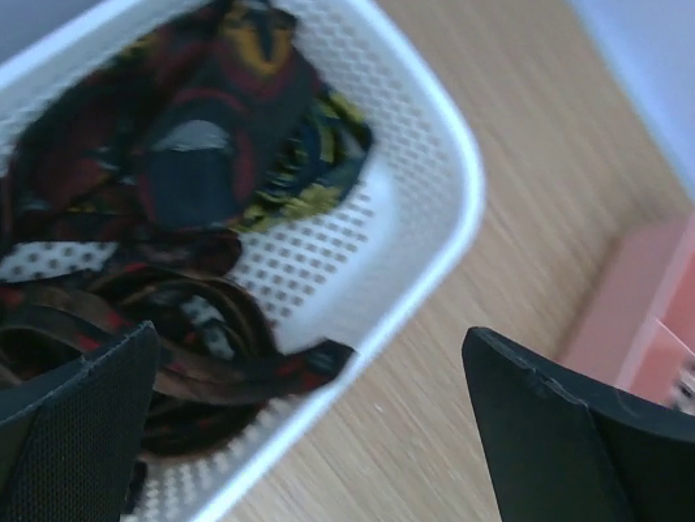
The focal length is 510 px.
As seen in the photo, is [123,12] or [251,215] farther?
[251,215]

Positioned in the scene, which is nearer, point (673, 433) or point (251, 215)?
point (673, 433)

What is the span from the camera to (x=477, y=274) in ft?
1.433

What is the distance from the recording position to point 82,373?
101 mm

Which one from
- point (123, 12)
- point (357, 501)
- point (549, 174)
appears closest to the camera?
point (123, 12)

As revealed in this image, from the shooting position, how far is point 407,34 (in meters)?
0.446

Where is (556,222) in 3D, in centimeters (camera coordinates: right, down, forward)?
(19.0, -3.5, 47.6)

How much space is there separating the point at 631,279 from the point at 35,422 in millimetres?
459

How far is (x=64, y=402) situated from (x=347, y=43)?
1.040 ft

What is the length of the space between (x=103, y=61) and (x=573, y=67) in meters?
0.429

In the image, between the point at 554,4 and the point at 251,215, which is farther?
the point at 554,4

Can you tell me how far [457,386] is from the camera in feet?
1.359

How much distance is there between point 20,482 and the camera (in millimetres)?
77

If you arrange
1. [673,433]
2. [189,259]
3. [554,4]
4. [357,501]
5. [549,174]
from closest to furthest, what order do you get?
[673,433]
[189,259]
[357,501]
[549,174]
[554,4]

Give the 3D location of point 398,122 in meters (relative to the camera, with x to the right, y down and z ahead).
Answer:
(0.036, -0.098, 0.368)

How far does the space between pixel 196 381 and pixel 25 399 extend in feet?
0.681

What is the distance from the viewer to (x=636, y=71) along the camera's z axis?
1.749 feet

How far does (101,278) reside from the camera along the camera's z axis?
27.2 centimetres

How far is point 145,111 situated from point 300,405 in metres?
0.206

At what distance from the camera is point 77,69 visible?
0.282 metres

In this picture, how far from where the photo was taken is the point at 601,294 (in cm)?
46.1

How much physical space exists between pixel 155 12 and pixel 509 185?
0.314 meters

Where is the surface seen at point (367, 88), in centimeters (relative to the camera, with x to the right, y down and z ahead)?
(1.3, -12.2, 36.6)
